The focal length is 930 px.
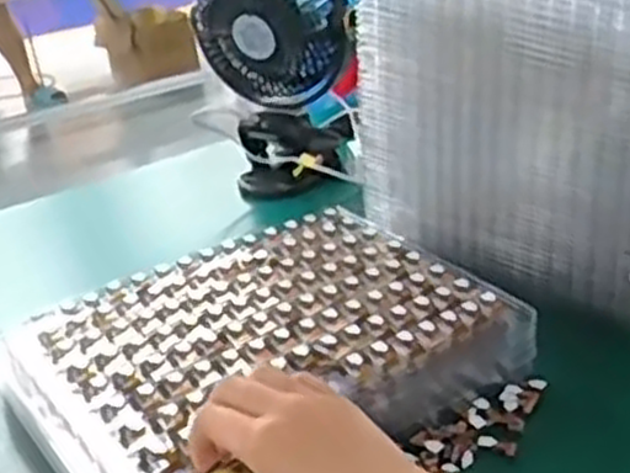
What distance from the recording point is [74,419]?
1.774ft

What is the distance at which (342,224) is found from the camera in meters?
0.718

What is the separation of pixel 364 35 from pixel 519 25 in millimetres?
142

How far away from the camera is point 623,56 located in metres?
0.568

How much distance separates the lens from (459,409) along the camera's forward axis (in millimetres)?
572

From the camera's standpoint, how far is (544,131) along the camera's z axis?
0.639m

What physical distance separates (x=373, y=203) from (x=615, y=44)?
0.928 feet

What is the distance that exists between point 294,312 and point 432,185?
185 millimetres

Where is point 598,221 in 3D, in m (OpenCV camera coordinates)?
(0.196, -0.011, 0.626)

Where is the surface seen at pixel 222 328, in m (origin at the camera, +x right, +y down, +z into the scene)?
(-0.058, 0.059, 0.601)

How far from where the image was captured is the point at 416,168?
0.739 m

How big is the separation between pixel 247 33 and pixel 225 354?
44.3cm

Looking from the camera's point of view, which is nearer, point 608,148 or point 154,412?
point 154,412

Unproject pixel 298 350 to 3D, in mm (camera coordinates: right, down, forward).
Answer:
(-9, 69, 563)

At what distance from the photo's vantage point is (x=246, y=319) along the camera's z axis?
0.607 m

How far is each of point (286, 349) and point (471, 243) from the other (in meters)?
0.215

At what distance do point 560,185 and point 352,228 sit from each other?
16.1 centimetres

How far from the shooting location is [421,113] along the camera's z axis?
711 mm

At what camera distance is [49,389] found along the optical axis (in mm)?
574
